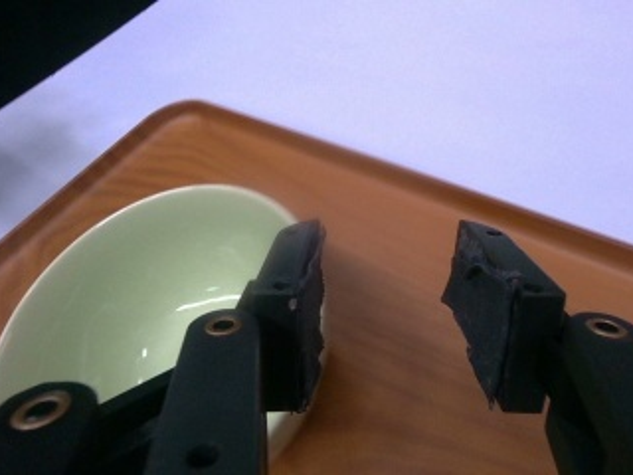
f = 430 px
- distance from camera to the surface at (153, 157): 0.320 m
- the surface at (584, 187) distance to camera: 0.214 m
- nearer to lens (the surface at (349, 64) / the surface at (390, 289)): The surface at (390, 289)
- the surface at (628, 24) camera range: 0.280 m
